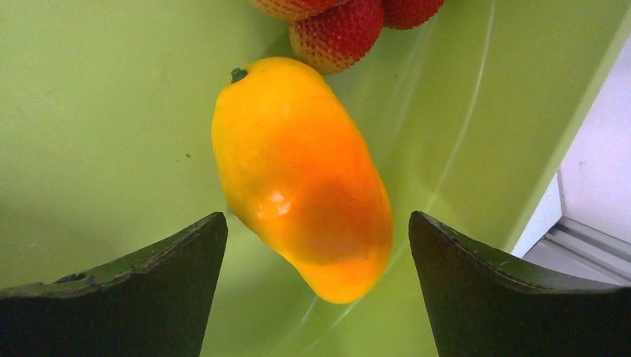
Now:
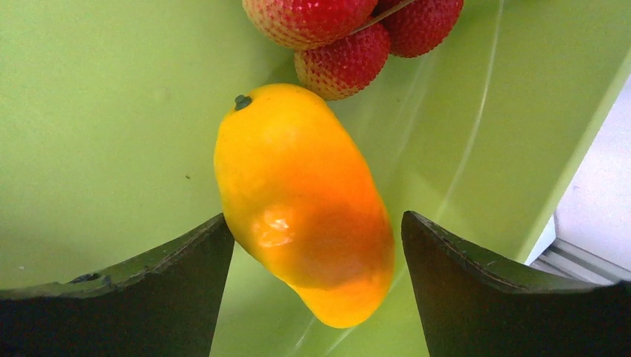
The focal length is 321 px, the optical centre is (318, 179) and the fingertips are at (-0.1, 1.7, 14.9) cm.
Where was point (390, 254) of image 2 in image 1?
[387, 228]
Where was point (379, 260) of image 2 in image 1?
[376, 236]
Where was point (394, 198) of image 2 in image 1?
[392, 176]
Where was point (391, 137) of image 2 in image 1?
[388, 113]
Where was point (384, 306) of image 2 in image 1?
[383, 282]
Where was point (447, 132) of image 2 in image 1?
[444, 107]
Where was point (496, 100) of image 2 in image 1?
[493, 72]
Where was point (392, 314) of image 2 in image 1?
[393, 288]
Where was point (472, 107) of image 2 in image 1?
[468, 80]
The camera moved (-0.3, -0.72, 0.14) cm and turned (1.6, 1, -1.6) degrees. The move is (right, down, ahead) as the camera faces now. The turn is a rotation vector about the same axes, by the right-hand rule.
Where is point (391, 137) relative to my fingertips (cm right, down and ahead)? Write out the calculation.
Same point in image 1: (388, 113)
Lens distortion: small
Corrected for the turn = (388, 113) rotated by (-1.6, -1, 1.6) degrees = (383, 124)
Disparity in y = 124 − 137 = -13 px
Pixels from centre = 124 − 179 = -55 px
Depth = (focal length × move down − pixels from centre × move ahead) ÷ disparity = (321 × (-0.72) − (-55) × 0.14) ÷ (-13) = (-231.12 − (-7.7)) ÷ (-13) = -223.42 ÷ (-13) = 17.2 cm
Right of the camera = (x − centre x) × depth ÷ focal length = (391 − 318) × 17.2 ÷ 321 = 3.9 cm
Down from the camera = (y − centre y) × depth ÷ focal length = (137 − 179) × 17.2 ÷ 321 = -2.3 cm
Offset = (right, down, depth) − fingertips = (3.9, -2.3, 17.2) − (-0.1, 1.7, 14.9) = (4.0, -4.0, 2.3) cm
Would the fingertips close on that exact spot? no
